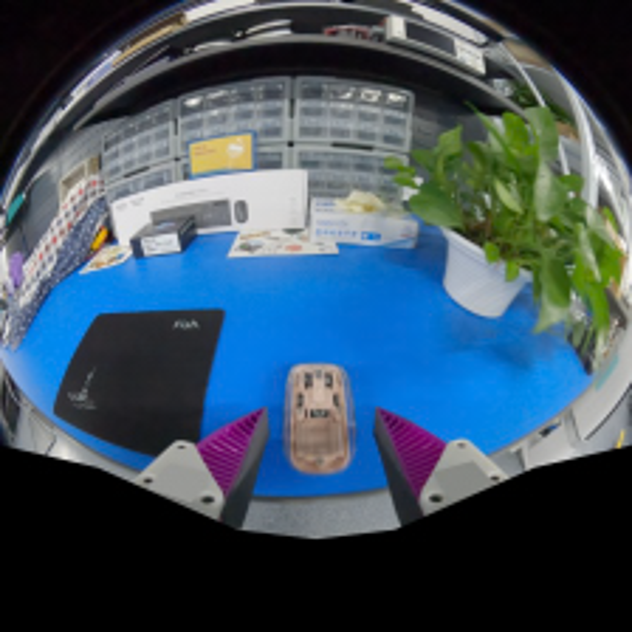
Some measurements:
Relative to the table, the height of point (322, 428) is 1 in.
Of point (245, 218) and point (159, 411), point (159, 411) is lower.
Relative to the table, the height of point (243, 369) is 0 in.
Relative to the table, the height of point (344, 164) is 6 in.
